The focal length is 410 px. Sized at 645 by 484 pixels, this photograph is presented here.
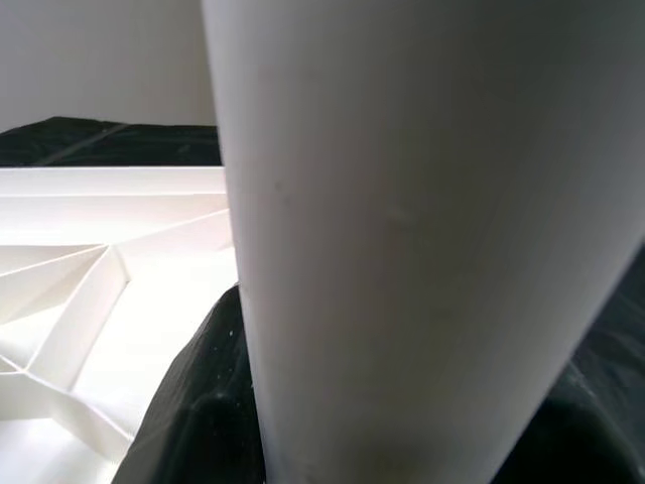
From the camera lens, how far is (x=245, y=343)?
0.066 metres

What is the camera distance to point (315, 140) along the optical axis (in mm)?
51

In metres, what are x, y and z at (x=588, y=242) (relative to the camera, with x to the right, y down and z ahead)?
(0.036, 0.001, 0.054)

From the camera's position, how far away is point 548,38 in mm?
43

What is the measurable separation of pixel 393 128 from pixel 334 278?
0.072 feet

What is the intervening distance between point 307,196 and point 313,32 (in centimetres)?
1.9

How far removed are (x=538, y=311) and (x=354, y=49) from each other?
0.043 metres

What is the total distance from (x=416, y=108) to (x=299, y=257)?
0.025m

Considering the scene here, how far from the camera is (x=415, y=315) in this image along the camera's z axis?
57 millimetres

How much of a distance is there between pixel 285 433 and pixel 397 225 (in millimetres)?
36

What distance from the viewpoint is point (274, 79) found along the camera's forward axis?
51 millimetres

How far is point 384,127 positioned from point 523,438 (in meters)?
0.052

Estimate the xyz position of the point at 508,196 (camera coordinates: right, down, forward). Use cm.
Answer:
(2.3, -0.5, 4.9)

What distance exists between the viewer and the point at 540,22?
0.138ft

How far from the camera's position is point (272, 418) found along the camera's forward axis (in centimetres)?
6.3

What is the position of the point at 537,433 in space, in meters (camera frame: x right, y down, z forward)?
(0.033, 0.030, 0.062)

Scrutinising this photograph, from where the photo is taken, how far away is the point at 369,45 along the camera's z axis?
4.5cm

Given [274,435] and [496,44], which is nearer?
[496,44]

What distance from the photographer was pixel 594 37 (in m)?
0.043
